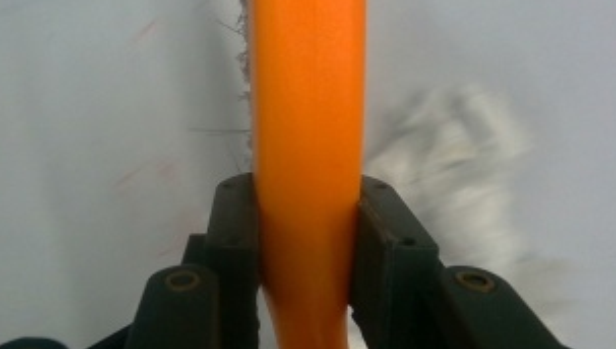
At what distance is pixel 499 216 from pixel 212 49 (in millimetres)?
162

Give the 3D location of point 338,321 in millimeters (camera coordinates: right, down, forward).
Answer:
(6, 32, 96)

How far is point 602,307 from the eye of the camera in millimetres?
206

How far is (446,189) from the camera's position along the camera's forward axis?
21.4 cm

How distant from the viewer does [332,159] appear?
89mm

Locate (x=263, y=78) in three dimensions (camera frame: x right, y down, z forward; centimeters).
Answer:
(-0.9, -1.9, 8.6)

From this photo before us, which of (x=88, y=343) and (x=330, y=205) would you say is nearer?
(x=330, y=205)

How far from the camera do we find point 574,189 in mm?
217

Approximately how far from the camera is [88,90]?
8.71 inches

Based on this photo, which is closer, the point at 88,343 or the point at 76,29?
the point at 88,343

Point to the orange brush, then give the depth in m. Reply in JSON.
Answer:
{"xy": [310, 96], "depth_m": 0.086}

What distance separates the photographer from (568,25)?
0.767ft

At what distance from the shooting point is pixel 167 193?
21.2 centimetres

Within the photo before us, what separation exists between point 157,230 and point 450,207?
0.456 feet

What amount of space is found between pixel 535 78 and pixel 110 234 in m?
0.221

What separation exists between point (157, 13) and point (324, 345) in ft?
0.663

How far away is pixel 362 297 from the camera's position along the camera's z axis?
0.088m
